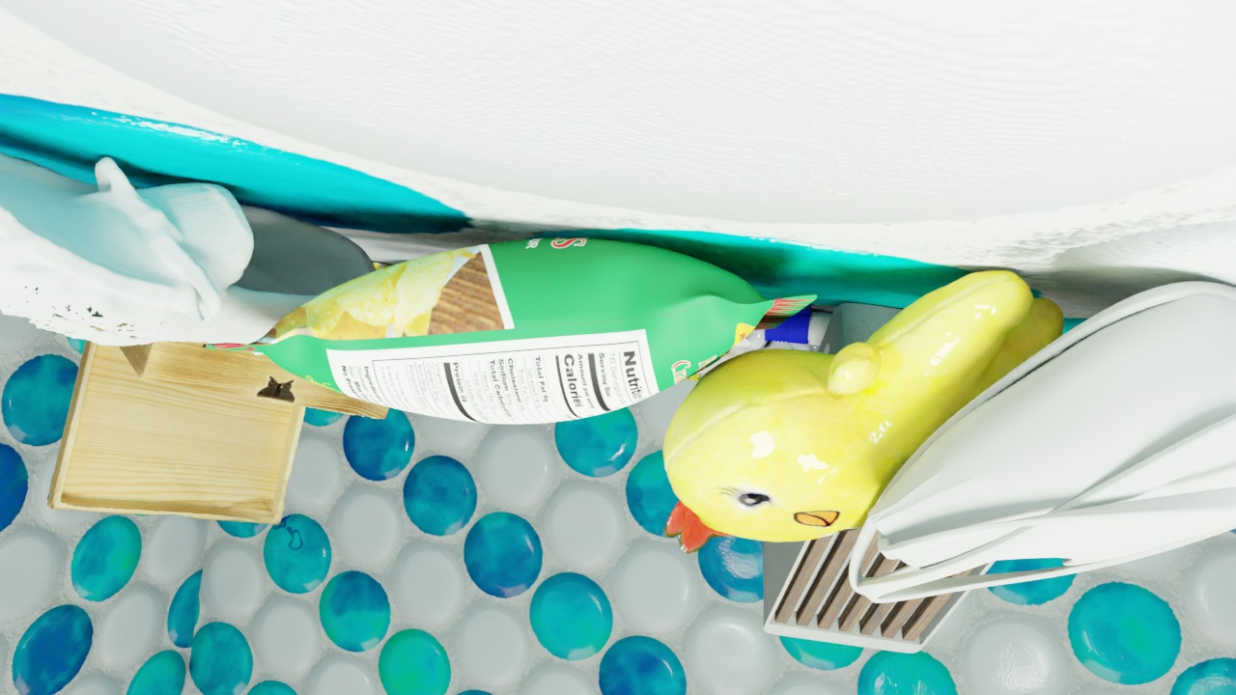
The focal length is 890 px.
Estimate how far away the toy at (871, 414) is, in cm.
41.4
